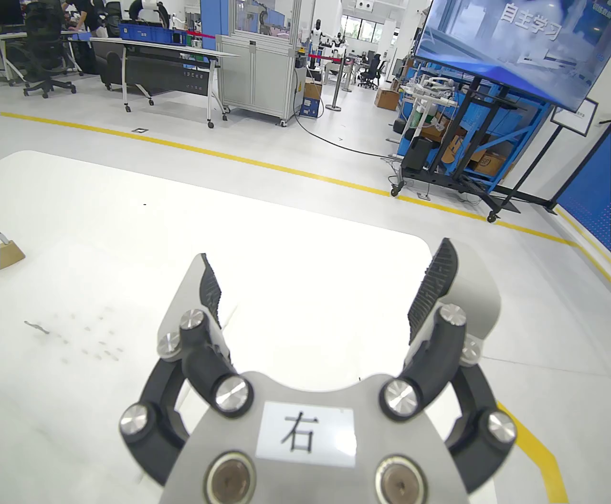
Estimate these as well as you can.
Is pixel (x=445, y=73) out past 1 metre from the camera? yes
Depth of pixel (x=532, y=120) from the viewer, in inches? Close to 75.9 inches.
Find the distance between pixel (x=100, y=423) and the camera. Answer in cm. The camera is 19.7 centimetres from pixel (x=100, y=423).
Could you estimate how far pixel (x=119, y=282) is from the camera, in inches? 12.0 inches.
